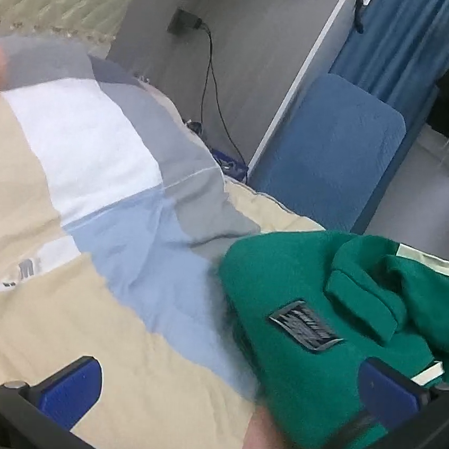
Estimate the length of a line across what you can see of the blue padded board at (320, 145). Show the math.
True size ≈ 38.0 cm
Opposite edges: (285, 125), (379, 180)
Size in pixels = √((379 − 285)² + (180 − 125)²) = 109 px
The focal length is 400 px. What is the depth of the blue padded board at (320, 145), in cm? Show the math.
Distance = focal length × true size / size in pixels = 400 × 38.0 / 109 = 139.4 cm
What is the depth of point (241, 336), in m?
0.376
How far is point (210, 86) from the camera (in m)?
1.329
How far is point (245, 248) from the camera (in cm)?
45.6
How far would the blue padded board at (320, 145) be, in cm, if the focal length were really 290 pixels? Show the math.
Distance = focal length × true size / size in pixels = 290 × 38.0 / 109 = 101.1 cm
